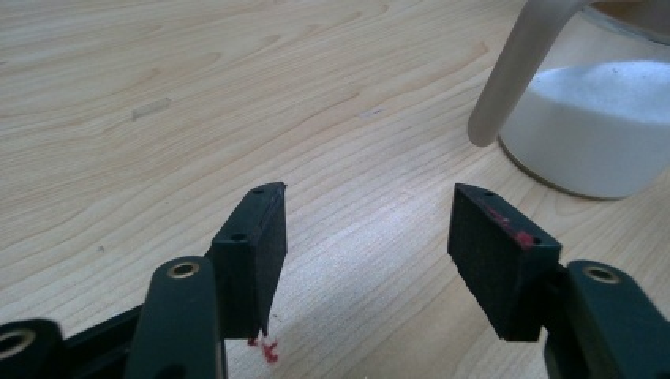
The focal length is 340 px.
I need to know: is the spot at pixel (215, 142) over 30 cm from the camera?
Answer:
No
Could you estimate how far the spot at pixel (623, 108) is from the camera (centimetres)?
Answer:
13.8 cm
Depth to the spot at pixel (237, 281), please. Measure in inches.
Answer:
2.8 in
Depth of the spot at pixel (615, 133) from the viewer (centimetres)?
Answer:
14.3 cm
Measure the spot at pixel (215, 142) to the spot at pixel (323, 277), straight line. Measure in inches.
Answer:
3.7 in
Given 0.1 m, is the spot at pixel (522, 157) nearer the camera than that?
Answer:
No
